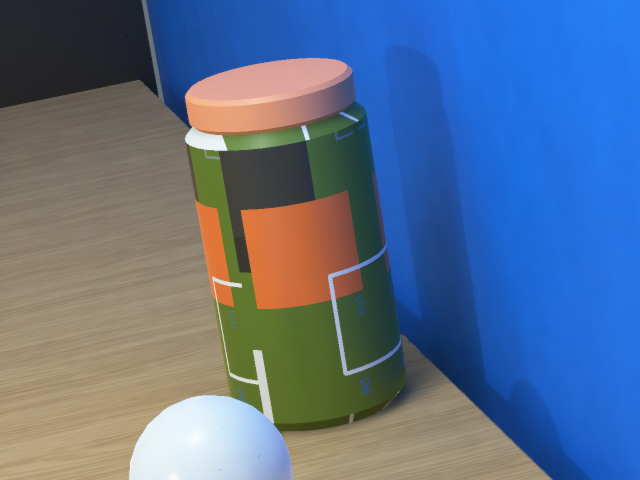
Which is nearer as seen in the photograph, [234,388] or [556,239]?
[556,239]

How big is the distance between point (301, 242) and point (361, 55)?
193mm

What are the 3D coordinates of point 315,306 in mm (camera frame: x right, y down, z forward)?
(-2, 28, 1018)

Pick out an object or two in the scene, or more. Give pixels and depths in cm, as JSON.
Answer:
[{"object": "jar", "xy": [295, 242], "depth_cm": 100.9}]

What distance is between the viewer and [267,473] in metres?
0.898

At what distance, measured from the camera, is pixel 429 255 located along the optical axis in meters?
1.133

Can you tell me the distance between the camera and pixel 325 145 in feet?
3.293

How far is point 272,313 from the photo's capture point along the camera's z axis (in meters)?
1.020

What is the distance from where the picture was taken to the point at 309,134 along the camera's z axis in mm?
1001

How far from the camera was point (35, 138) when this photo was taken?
5.435ft

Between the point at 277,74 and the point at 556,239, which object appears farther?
the point at 277,74

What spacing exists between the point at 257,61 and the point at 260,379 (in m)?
0.433

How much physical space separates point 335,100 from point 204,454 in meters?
0.186

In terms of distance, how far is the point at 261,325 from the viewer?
102.4 cm

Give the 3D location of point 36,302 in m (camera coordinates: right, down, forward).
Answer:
(-0.149, 0.033, 1.284)

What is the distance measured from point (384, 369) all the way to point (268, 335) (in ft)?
0.177

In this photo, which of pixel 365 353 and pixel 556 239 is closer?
pixel 556 239

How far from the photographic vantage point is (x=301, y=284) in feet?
3.328
